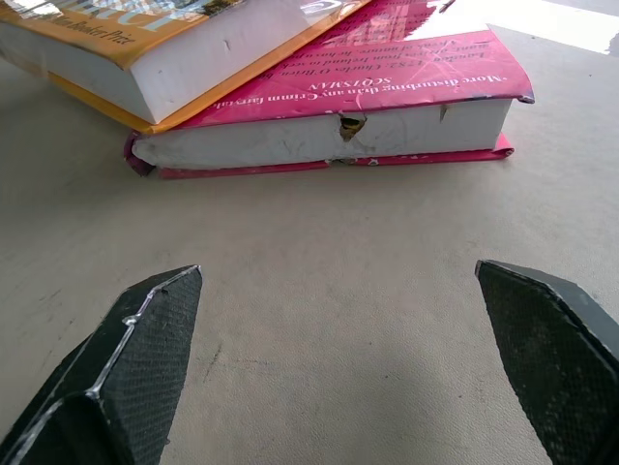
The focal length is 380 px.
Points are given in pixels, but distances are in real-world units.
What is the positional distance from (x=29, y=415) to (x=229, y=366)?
6.4 centimetres

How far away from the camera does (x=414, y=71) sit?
16.1cm

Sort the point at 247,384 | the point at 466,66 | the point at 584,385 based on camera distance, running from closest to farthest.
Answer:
the point at 584,385
the point at 247,384
the point at 466,66

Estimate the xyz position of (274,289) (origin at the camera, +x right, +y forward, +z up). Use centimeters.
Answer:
(-1.0, 13.3, -2.0)

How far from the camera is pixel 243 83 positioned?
6.57 inches

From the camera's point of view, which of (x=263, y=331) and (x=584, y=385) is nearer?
(x=584, y=385)

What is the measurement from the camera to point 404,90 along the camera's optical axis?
0.494ft

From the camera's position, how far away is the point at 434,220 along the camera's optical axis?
5.77 inches

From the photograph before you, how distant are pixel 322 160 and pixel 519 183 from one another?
0.274ft

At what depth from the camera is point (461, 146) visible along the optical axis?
0.529ft

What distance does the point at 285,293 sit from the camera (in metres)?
0.132

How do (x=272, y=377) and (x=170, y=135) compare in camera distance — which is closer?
(x=272, y=377)

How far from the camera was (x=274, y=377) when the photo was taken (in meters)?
0.112

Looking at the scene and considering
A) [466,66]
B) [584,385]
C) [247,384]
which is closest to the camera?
[584,385]

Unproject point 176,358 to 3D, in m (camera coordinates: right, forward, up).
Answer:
(-0.027, 0.082, -0.027)

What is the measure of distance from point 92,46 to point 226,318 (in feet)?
0.370

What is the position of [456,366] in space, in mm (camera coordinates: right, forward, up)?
(44, 108, -38)

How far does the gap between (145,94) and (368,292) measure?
4.28 inches

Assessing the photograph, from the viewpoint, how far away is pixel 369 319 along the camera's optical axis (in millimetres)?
122

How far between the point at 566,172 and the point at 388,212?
0.077 m

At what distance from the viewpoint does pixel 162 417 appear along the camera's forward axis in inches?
2.87

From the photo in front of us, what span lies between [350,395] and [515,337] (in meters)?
0.047

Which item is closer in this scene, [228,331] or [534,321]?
[534,321]
